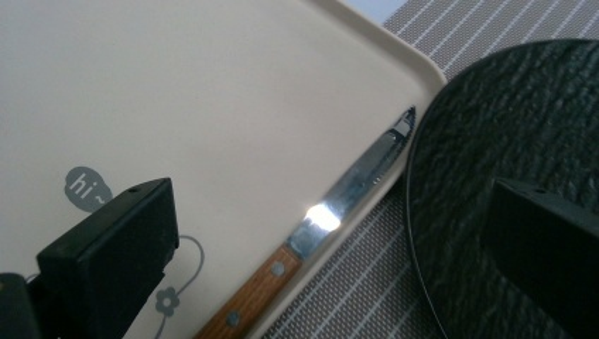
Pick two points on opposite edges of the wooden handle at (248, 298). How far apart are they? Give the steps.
True size ≈ 1.4 cm
Edges: (239, 290), (262, 311)
Apparent size = √((262 - 239)² + (311 - 290)²) = 31 px
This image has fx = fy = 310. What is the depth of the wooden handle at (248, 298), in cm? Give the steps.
Distance = focal length · true size / apparent size = 310 · 1.4 / 31 = 14.0 cm
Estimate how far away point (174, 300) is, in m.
0.14
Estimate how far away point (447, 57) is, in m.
0.20
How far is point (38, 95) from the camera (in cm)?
17.9
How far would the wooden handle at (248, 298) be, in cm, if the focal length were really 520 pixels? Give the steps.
Distance = focal length · true size / apparent size = 520 · 1.4 / 31 = 23.5 cm
